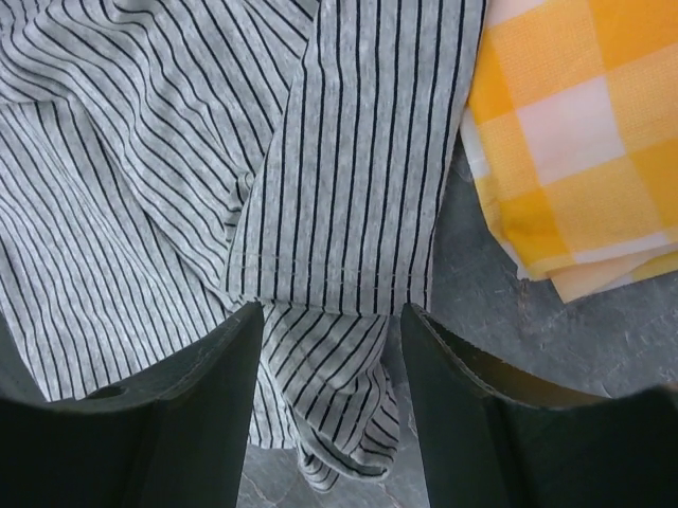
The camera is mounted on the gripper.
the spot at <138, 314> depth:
20.9 centimetres
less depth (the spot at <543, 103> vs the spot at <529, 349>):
The spot at <543, 103>
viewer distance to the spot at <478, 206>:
15.0 centimetres
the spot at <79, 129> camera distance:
17.4 centimetres
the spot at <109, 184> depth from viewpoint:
18.2 centimetres
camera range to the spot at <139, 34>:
15.2 centimetres
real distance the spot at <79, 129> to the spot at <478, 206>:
16.6 centimetres
